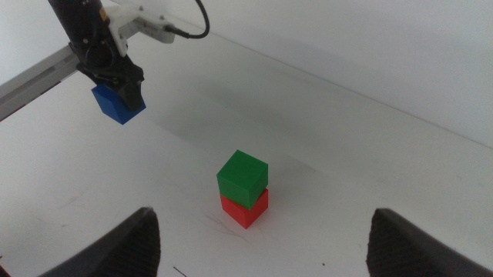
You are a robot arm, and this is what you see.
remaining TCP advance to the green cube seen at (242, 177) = 30.8 cm
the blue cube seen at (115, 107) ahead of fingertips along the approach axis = 37.6 cm
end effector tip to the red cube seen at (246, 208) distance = 36.6 cm
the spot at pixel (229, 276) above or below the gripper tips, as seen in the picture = below
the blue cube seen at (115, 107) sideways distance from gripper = left: 19.1 cm
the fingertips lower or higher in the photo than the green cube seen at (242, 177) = lower
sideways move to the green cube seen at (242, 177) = left: 1.1 cm
